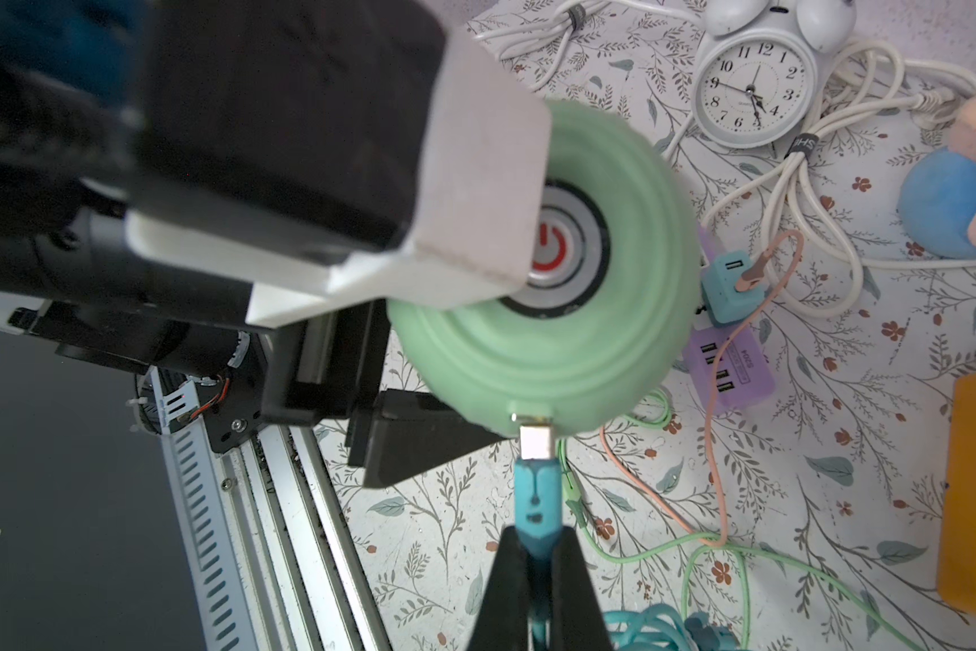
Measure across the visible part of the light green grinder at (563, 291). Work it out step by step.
Actual size: about 6.6 cm
Endpoints: (465, 418), (665, 162)
Size in the image = sqrt((665 - 465)^2 + (418 - 162)^2) = 325 px
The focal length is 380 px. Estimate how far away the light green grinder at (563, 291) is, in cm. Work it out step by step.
Depth = focal length * actual size / size in the image = 380 * 6.6 / 325 = 7.7 cm
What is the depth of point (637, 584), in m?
0.29
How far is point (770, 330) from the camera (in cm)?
33.7
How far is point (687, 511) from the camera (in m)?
0.30
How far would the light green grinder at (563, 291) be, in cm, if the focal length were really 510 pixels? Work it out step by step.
Depth = focal length * actual size / size in the image = 510 * 6.6 / 325 = 10.4 cm
